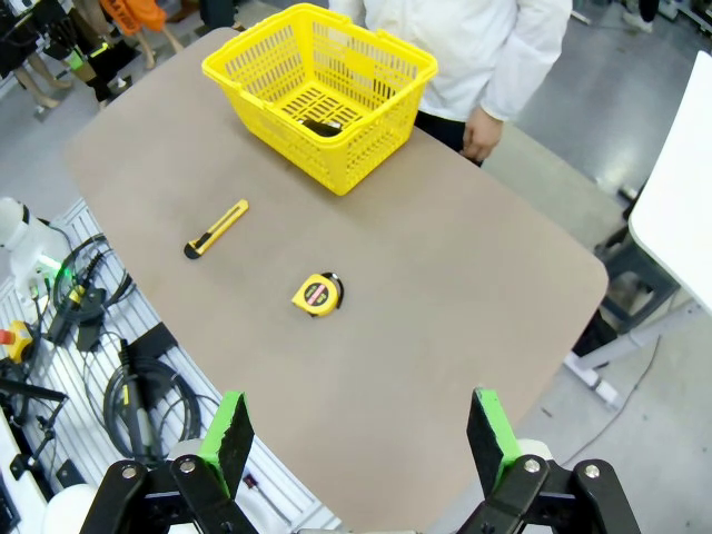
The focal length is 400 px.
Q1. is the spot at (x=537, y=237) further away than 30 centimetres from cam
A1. yes

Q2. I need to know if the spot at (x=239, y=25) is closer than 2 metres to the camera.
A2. no

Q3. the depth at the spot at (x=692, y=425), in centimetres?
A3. 128.3 centimetres from the camera.

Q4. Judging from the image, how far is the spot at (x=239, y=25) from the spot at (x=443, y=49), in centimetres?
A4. About 241.9 centimetres, straight-line.

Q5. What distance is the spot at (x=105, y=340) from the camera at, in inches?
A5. Maybe 30.6 inches.

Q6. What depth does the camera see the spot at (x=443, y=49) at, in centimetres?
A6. The depth is 65.1 centimetres.

